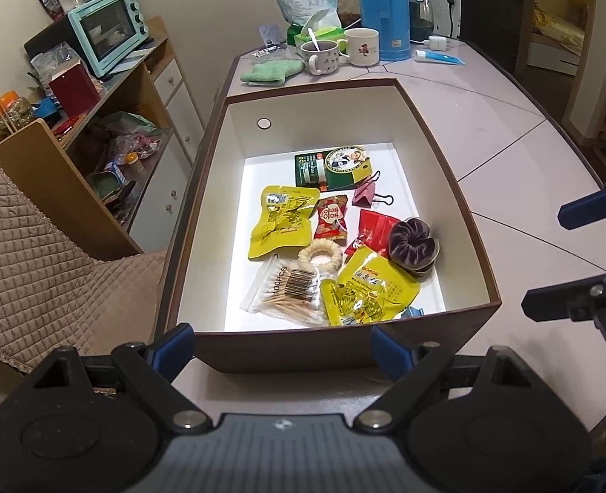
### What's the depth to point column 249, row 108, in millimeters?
422 mm

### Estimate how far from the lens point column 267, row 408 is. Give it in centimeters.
28.0 cm

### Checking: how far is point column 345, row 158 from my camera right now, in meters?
0.461 m

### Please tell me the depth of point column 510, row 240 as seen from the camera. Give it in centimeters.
35.3 cm

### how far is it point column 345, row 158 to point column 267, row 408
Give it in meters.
0.354 m

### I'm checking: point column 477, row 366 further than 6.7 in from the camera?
nope

